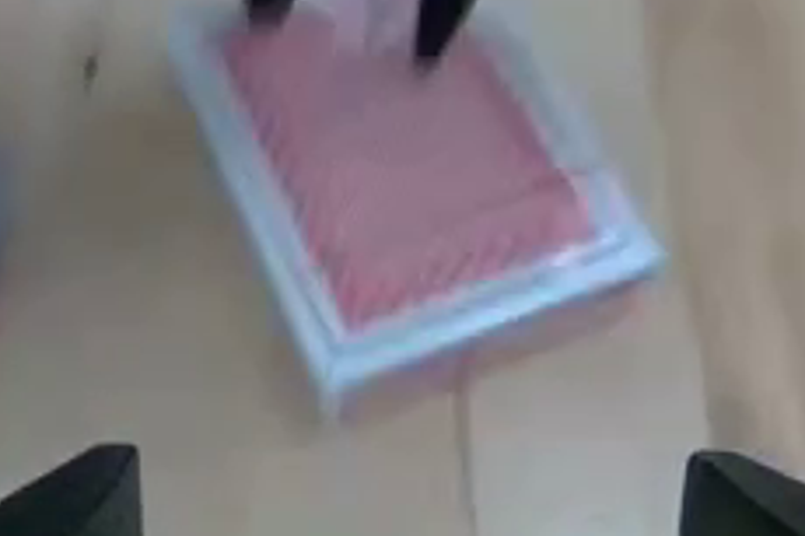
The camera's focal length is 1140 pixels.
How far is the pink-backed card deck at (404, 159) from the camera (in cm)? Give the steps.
Physical size ≈ 6.9 cm
Endpoints: (245, 230), (559, 91)
Size in pixels = sqrt((559 - 245)^2 + (230 - 91)^2) = 343 px
Distance = focal length * physical size / size in pixels = 1140 * 6.9 / 343 = 22.9 cm
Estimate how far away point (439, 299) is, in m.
0.21
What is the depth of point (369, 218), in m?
0.21
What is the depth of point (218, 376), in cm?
21.4
